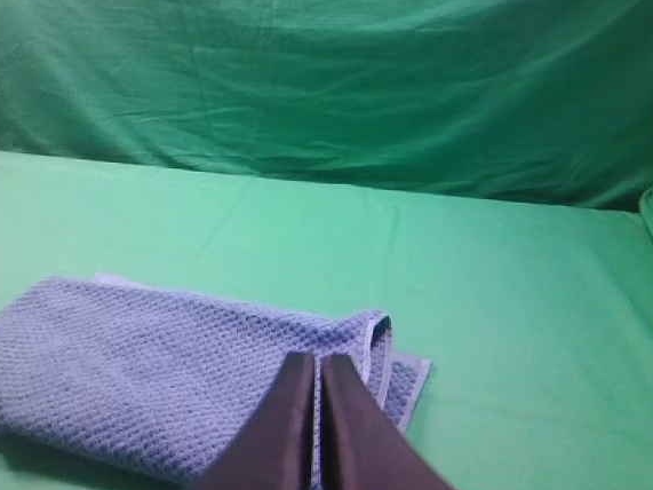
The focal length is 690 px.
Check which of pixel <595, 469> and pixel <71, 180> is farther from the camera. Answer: Pixel <71, 180>.
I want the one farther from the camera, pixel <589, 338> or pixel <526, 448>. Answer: Pixel <589, 338>.
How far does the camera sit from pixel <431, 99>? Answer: Approx. 922 mm.
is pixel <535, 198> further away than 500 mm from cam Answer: Yep.
